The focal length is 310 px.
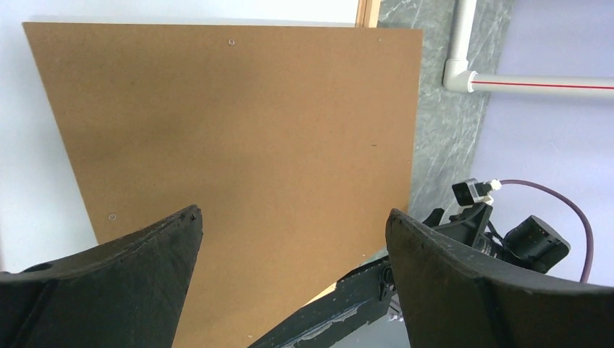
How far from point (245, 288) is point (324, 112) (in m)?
0.20

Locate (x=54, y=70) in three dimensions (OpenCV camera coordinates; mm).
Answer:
(-147, -62, 181)

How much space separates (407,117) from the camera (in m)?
0.43

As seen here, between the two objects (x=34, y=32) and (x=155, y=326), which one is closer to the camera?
(x=155, y=326)

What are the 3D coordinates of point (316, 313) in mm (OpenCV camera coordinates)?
(15, 196, 445)

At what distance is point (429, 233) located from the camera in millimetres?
107

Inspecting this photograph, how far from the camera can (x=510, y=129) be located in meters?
0.73

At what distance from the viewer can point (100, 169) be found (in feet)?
0.68

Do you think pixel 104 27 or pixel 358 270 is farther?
pixel 358 270

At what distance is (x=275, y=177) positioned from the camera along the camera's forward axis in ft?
1.00

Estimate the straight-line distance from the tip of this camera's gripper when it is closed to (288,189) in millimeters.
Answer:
171

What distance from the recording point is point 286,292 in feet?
1.17

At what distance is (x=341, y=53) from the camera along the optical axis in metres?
0.32

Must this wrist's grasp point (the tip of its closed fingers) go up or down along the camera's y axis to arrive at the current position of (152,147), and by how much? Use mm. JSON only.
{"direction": "up", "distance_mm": 38}

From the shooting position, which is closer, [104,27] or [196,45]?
[104,27]

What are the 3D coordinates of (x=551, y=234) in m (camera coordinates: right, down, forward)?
(0.346, 0.082, 0.436)

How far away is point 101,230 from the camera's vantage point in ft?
0.71

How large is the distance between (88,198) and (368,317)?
1.628 feet

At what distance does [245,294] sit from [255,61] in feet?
0.73

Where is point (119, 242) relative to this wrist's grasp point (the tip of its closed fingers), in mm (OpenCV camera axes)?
(-52, 3, -53)

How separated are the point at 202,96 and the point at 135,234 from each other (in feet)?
0.52

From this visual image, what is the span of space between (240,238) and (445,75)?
432 millimetres

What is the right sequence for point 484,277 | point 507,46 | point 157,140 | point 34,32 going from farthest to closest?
point 507,46, point 157,140, point 34,32, point 484,277

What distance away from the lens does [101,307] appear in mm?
76

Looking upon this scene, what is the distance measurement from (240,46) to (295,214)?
0.570 feet

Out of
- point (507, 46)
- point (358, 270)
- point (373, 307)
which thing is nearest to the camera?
point (358, 270)

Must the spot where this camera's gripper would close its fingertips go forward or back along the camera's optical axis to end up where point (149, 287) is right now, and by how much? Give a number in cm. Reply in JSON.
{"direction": "back", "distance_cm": 5.1}
